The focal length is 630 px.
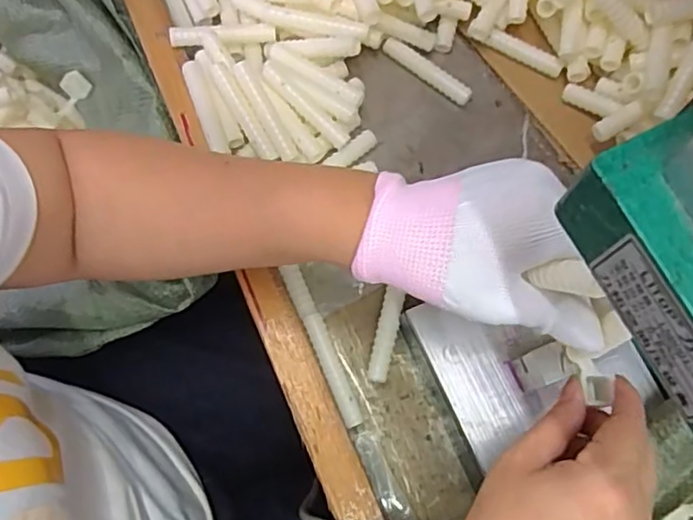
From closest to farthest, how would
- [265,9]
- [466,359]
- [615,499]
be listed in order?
[615,499], [466,359], [265,9]

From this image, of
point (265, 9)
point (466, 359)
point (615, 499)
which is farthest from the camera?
point (265, 9)

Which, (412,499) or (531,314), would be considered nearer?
(531,314)

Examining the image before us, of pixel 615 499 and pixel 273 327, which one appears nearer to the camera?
pixel 615 499

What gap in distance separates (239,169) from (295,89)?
14.4 cm

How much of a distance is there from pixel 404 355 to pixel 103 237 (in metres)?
0.21

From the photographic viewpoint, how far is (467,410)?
0.38 m

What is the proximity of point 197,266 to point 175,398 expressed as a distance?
175mm

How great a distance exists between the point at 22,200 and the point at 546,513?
287 millimetres

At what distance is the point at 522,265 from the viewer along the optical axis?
287 millimetres

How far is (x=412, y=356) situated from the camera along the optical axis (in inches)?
17.14

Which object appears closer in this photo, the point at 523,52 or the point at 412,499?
the point at 412,499

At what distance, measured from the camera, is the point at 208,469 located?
501 mm

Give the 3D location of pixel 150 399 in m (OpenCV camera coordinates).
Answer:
(-0.151, 0.108, 0.484)

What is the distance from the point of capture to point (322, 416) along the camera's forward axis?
40.3 centimetres

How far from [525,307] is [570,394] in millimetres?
70

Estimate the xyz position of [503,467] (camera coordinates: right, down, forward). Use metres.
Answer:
(0.077, 0.102, 0.308)

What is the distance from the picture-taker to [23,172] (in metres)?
0.31

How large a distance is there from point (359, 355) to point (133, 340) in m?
0.19

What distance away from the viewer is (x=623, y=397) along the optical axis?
0.32m

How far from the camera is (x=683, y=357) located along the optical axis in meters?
0.16

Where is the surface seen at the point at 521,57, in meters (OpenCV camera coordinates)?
(0.137, -0.159, 0.491)

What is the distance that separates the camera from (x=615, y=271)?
16.9 centimetres
